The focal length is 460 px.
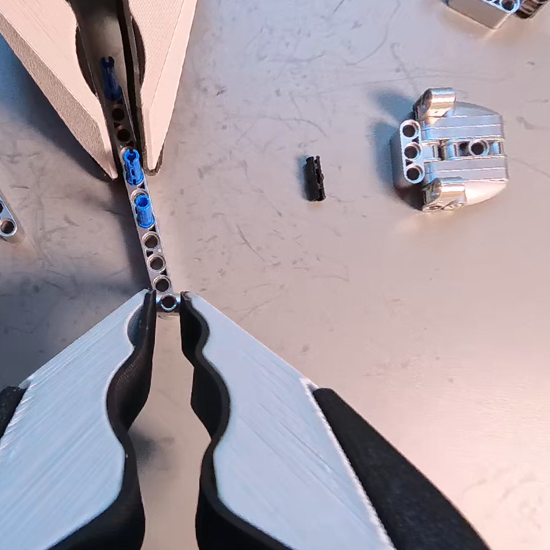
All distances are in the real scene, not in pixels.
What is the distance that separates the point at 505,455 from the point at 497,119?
0.398 ft

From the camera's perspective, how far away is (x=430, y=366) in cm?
18.1

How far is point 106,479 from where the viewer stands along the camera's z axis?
2.64 inches

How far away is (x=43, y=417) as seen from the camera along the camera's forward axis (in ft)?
0.254

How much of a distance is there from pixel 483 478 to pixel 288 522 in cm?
13.6

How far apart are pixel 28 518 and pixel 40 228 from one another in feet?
0.415

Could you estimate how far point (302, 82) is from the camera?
0.639 ft

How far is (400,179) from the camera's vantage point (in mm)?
189

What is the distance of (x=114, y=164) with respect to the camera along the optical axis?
0.161 meters

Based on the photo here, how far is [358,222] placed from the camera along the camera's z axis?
0.615ft

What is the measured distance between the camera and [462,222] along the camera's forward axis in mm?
196

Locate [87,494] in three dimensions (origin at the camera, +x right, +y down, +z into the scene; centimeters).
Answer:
(-2.9, 3.5, 6.4)

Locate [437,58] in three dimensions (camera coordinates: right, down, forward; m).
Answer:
(0.057, -0.079, 0.209)

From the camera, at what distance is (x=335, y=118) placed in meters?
0.195

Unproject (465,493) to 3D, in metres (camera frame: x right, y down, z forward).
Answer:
(0.066, 0.080, 0.174)
